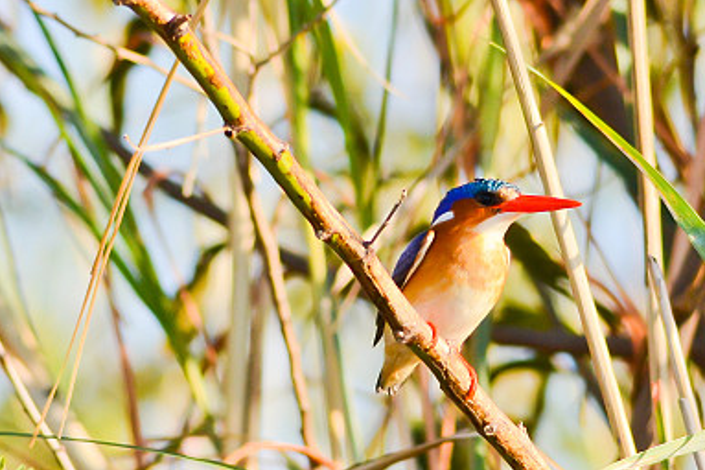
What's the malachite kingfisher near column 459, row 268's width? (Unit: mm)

42mm

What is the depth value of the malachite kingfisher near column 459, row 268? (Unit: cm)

86.7cm

